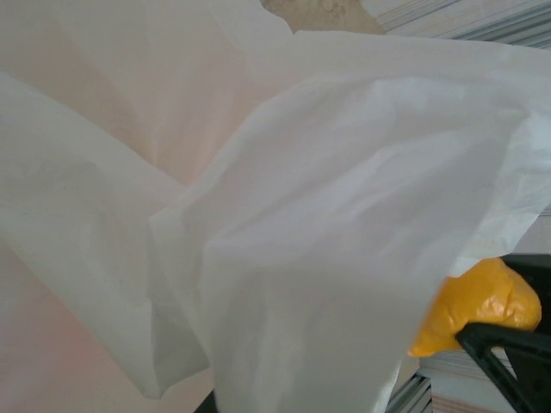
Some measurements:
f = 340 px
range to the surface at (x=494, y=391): 67.4 cm
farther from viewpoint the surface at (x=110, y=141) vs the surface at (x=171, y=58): The surface at (x=171, y=58)
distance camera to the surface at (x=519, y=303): 16.7 cm
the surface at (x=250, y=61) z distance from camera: 34.6 cm
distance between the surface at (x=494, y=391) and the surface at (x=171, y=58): 83.4 cm
